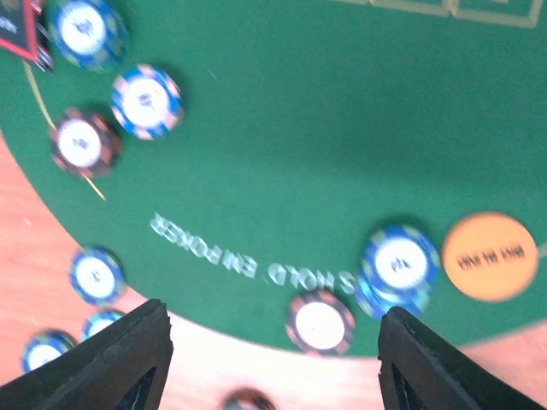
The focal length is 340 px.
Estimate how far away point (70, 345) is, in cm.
22.9
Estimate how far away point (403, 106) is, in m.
0.190
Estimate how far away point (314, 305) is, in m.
0.200
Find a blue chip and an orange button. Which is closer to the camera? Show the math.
Blue chip: pixel (97, 281), depth ≈ 22.0 cm
Orange button: pixel (491, 260), depth ≈ 18.7 cm
Depths: 18.7 < 22.0
Answer: orange button
